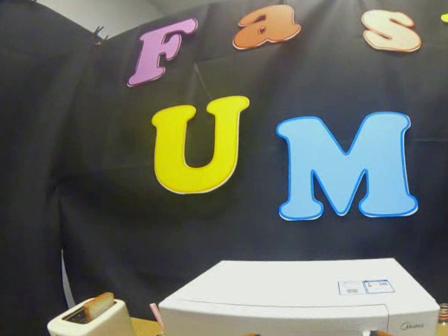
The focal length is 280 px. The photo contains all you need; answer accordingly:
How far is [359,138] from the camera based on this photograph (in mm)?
657

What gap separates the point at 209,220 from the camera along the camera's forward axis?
2.533ft

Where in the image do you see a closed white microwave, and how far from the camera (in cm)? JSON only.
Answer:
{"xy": [302, 334], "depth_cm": 27.0}

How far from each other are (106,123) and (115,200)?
12.96 inches

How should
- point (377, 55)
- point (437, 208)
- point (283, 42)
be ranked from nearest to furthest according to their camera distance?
point (437, 208)
point (377, 55)
point (283, 42)

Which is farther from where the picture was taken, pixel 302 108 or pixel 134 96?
pixel 134 96

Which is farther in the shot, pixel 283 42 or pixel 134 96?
pixel 134 96

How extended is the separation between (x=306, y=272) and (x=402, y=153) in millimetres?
431

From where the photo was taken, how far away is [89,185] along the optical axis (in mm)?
928

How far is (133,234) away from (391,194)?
751mm

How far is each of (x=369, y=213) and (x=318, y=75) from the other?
46.4 centimetres

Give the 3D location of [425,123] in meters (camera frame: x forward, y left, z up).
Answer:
(0.598, -0.498, 0.162)

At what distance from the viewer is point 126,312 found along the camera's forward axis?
1.874ft

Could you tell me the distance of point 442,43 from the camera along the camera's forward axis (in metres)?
0.613

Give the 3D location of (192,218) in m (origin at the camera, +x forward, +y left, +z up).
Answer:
(0.791, 0.094, -0.155)

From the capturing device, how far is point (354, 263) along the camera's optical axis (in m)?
0.471

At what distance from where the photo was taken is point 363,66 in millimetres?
694

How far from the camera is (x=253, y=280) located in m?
0.438
